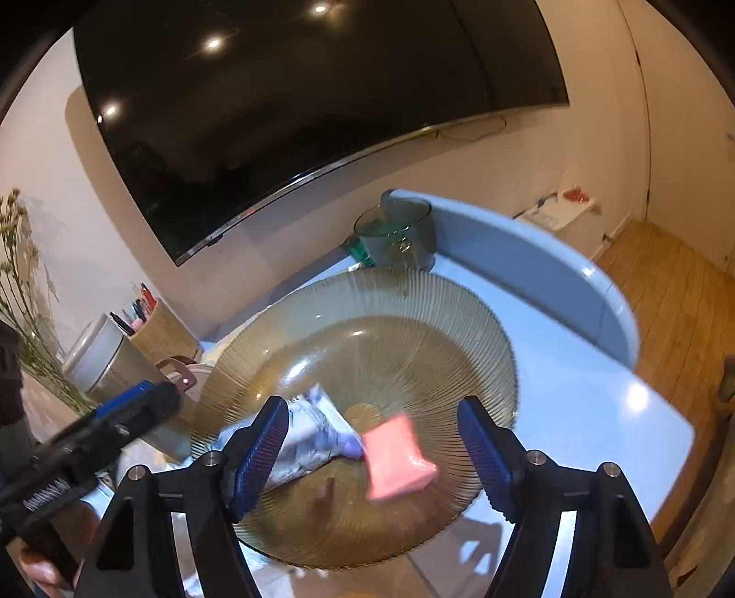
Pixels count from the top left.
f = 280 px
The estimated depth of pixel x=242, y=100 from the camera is 24 centimeters.
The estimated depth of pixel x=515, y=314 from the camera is 29 centimeters.
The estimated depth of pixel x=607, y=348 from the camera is 20 centimeters.
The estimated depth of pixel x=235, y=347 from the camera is 28 centimeters.
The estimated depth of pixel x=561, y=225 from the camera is 64 centimeters.
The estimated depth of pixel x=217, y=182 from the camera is 28 centimeters.
